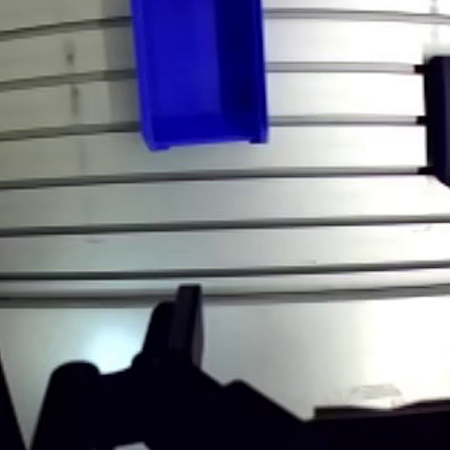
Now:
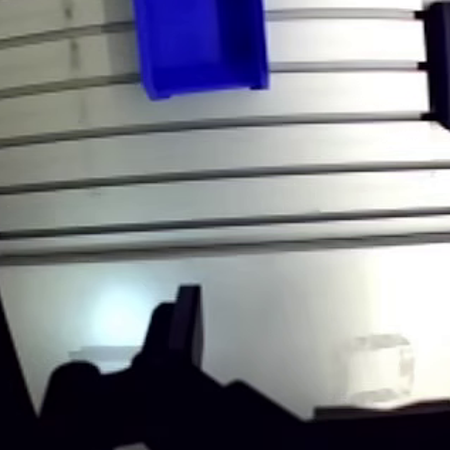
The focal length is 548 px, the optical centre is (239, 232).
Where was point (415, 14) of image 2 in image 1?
[415, 68]
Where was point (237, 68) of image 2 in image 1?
[236, 121]
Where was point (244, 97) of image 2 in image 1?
[243, 149]
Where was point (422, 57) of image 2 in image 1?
[421, 111]
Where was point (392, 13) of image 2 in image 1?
[392, 67]
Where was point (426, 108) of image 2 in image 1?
[423, 162]
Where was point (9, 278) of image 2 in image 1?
[4, 320]
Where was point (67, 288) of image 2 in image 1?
[63, 332]
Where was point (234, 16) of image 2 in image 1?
[236, 68]
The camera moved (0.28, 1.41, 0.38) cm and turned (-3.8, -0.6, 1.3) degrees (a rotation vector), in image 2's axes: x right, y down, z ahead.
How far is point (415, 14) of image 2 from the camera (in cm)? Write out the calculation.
In image 1: (415, 68)
Lens distortion: too large to triangulate
Estimated depth: about 47.5 cm
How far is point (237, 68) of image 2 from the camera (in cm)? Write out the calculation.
In image 1: (236, 121)
Lens distortion: too large to triangulate
Estimated depth: about 46.9 cm
